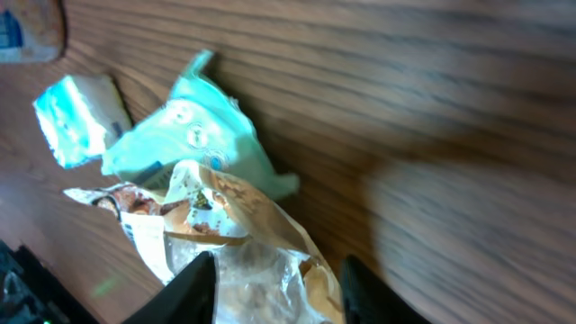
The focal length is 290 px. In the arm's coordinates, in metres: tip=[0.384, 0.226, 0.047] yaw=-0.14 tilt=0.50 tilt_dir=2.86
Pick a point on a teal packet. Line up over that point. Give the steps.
Teal packet: pixel (199, 130)
Where the gripper would land: (339, 200)
Offset right in the picture ≈ -0.062 m
Offset up in the picture ≈ 0.032 m
Picture right, in the arm's axes = (cos(yaw), sin(yaw)) = (cos(-0.14), sin(-0.14)) = (0.990, -0.140)
Picture up, in the arm's axes = (-sin(yaw), cos(yaw)) = (0.140, 0.990)
Move = offset right * picture right + offset up * picture up = -0.062 * (0.990, -0.140) + 0.032 * (0.140, 0.990) = (-0.057, 0.040) m
New position = tip + move = (0.384, 0.226) + (-0.057, 0.040) = (0.327, 0.266) m
Distance to move = sqrt((-0.057)^2 + 0.040^2) = 0.070 m
Lined up before the move (within 0.02 m)? 0.070 >= 0.02, so no
